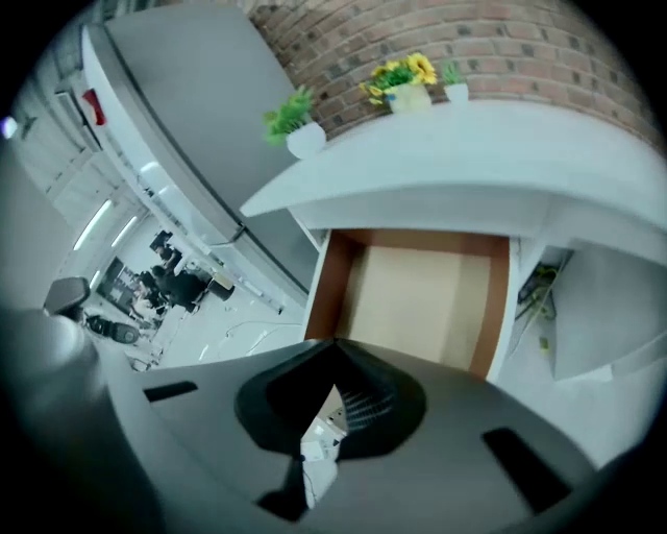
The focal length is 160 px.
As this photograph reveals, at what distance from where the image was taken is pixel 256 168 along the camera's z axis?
0.36 metres

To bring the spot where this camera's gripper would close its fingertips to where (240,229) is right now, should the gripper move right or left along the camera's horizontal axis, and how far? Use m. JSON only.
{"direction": "left", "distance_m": 0.221}

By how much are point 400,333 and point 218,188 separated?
488 mm

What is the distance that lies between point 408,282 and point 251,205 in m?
0.28

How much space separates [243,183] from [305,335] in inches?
15.13

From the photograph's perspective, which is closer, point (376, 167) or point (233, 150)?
point (376, 167)

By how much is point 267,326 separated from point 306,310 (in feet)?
3.23

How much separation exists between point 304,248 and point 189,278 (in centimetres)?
227.4

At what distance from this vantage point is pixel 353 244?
343 mm

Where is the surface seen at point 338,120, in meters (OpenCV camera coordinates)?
(0.017, -0.586, 0.510)

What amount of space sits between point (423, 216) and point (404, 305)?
7.44 inches

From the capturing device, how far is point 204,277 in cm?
193.5

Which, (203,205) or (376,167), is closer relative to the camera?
(376,167)

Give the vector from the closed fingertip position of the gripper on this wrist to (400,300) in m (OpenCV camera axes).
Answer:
(0.131, 0.015, 0.170)

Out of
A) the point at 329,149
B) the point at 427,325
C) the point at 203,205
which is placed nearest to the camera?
the point at 329,149

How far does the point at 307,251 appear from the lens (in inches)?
21.13

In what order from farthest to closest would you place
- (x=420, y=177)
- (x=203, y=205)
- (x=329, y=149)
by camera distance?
(x=203, y=205), (x=329, y=149), (x=420, y=177)

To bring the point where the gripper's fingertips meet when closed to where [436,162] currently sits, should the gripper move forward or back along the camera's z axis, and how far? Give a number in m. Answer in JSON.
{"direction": "back", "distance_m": 0.040}

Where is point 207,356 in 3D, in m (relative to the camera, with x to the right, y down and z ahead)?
(-1.306, 0.952, 1.238)

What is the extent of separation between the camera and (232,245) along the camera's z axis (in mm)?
338

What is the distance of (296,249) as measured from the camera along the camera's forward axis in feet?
1.63

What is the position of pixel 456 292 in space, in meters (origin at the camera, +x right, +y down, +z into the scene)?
(0.206, 0.047, 0.223)

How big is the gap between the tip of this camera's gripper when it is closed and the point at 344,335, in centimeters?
24.1

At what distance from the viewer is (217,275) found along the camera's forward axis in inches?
49.09

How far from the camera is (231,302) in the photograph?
4.831 ft

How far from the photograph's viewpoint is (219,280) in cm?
127.1

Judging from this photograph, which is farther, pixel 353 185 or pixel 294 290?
pixel 294 290
